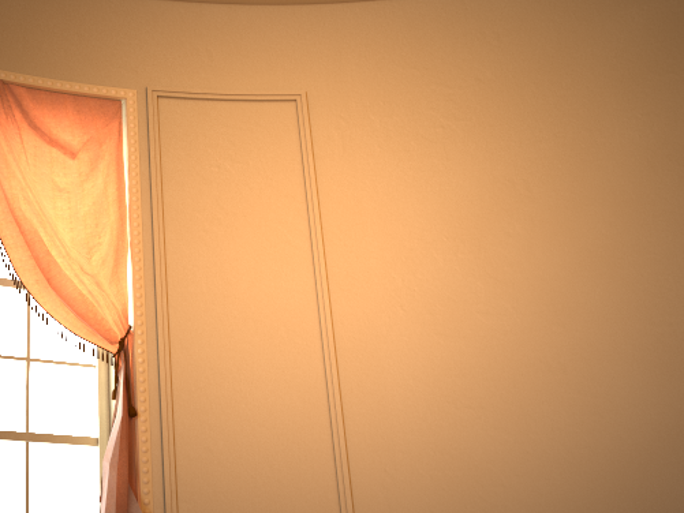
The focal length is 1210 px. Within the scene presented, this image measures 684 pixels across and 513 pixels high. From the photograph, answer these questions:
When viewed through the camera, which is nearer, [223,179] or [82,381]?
[82,381]

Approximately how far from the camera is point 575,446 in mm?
4659

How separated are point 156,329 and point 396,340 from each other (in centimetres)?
96

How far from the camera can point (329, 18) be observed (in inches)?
217

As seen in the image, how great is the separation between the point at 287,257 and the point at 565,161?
125 centimetres

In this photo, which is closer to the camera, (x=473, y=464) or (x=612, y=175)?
(x=473, y=464)

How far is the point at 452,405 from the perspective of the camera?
187 inches

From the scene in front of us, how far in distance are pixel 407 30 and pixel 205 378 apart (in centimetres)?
190

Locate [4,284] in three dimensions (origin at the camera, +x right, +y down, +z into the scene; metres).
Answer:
(-1.33, 0.11, 4.73)

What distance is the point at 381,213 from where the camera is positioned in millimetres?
5103

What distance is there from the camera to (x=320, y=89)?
534 centimetres

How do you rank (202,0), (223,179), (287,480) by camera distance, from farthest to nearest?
(202,0) > (223,179) > (287,480)

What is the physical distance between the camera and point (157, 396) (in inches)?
180

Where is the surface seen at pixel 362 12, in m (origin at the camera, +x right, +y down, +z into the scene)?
(0.09, -1.12, 5.53)

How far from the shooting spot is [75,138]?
4950mm

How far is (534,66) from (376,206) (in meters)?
0.97

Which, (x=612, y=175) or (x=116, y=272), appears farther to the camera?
(x=612, y=175)

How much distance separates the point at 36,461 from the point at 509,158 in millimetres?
2305

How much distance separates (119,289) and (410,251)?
1.20m

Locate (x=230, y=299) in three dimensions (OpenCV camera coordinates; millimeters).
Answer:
(-449, 172, 4835)

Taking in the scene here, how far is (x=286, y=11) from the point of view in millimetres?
5502

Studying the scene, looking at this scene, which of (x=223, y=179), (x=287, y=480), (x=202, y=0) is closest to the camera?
(x=287, y=480)

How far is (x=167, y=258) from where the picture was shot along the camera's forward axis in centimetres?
484
